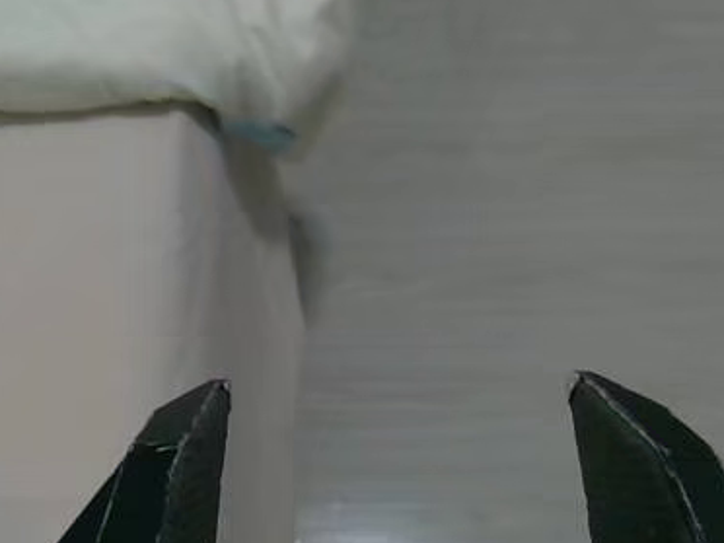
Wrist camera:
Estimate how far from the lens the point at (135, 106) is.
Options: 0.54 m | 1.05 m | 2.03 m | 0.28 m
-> 0.54 m
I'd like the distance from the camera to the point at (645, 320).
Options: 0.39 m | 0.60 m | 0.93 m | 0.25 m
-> 0.93 m
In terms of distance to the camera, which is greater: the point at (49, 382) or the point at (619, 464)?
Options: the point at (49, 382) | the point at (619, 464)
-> the point at (49, 382)
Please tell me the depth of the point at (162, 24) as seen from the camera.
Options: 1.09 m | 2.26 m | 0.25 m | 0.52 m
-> 0.52 m
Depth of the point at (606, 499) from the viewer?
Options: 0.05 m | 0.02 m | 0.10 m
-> 0.10 m
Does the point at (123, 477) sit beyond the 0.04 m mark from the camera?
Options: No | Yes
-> Yes
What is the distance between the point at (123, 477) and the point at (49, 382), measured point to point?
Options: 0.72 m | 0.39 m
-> 0.39 m
